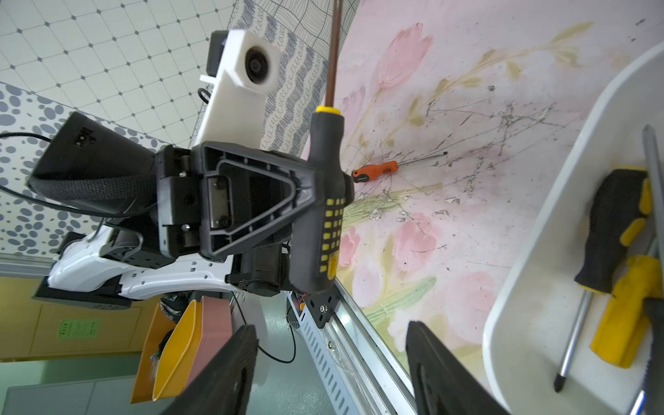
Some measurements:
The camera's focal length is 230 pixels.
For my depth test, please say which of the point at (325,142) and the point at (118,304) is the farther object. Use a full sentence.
Between the point at (325,142) and the point at (118,304), the greater distance from the camera belongs to the point at (118,304).
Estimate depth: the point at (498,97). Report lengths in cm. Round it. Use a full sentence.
The z-distance from the camera to the point at (498,97) is 26 cm.
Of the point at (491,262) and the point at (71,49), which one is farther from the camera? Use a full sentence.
Of the point at (71,49) and the point at (491,262), the one farther from the camera is the point at (71,49).
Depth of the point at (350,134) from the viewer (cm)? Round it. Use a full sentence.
The distance between the lens and the point at (350,134) is 48 cm.
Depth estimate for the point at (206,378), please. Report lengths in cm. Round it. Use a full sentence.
The point at (206,378) has a depth from the camera of 7 cm.
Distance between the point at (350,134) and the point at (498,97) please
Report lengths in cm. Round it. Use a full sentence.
The distance from the point at (350,134) to the point at (498,97) is 26 cm.
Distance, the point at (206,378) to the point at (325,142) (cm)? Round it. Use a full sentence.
The direct distance between the point at (206,378) and the point at (325,142) works out to 10 cm.
